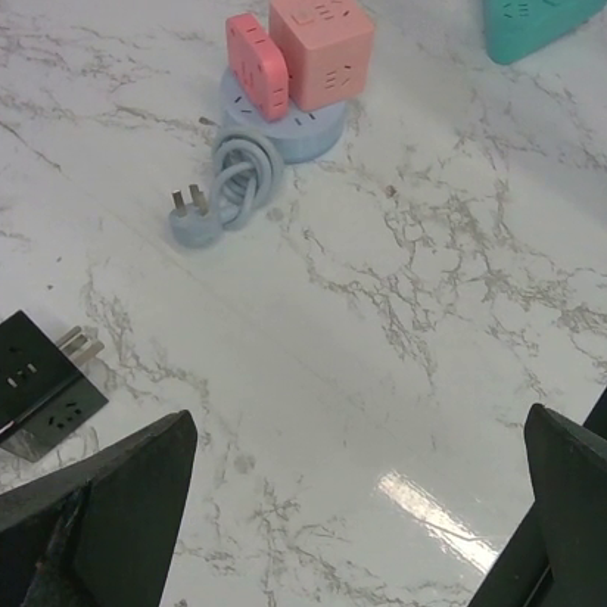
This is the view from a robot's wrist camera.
If a loop walks image rows from top to bottom, which of the black cube socket at column 13, row 380 or the round blue socket at column 302, row 136 does it hit last? Answer: The black cube socket.
Sweeping your eyes across this photo in one direction, from which side, right or left, should you start so that the pink plug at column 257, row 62 is seen before the black cube socket at column 13, row 380? Answer: Right.
In photo terms, if a rope tied to the black cube socket at column 13, row 380 is pulled leftwards, does the black cube socket at column 13, row 380 move toward the centre or away from the centre? Answer: Away from the centre.
